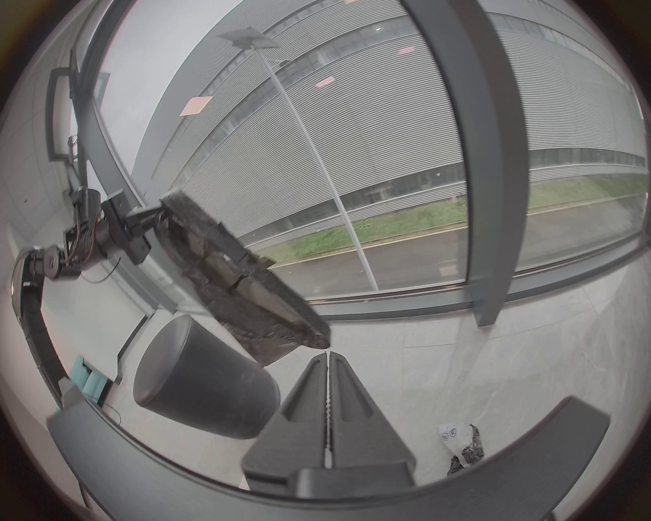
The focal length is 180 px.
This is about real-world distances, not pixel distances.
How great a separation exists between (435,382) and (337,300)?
496 mm

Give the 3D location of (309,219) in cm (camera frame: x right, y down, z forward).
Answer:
(-5.0, -13.0, 55.3)

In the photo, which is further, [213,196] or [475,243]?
[213,196]

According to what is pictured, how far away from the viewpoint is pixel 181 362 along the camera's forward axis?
315mm

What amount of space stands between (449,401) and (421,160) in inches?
25.25

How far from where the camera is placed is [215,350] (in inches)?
16.56

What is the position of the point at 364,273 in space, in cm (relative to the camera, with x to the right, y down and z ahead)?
(14.8, 4.7, 64.6)

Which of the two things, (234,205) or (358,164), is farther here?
(234,205)

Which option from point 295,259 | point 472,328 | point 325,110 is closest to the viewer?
point 325,110

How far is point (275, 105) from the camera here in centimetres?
34.1

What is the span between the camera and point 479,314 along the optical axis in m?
0.42

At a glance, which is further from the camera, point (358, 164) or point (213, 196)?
point (213, 196)

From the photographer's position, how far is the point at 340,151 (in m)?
0.39

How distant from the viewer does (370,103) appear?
30.2 centimetres

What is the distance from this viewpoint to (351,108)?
32.0 cm

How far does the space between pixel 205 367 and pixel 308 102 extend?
28.10 inches

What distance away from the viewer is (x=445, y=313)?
542 millimetres

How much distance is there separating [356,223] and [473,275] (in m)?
0.41

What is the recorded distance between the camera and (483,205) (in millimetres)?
297

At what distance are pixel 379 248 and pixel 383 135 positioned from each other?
1.085 feet

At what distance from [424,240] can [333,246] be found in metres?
0.29

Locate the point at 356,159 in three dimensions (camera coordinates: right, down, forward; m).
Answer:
(0.079, -0.250, 0.397)

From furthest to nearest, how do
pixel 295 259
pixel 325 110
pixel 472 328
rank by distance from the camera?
1. pixel 295 259
2. pixel 472 328
3. pixel 325 110
